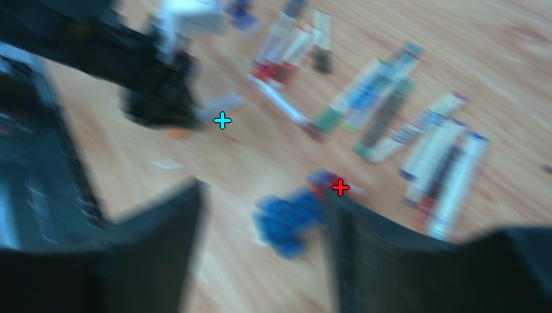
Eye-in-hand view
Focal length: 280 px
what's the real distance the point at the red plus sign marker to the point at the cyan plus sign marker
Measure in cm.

20.0 centimeters

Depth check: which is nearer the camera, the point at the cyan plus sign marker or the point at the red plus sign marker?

the point at the red plus sign marker

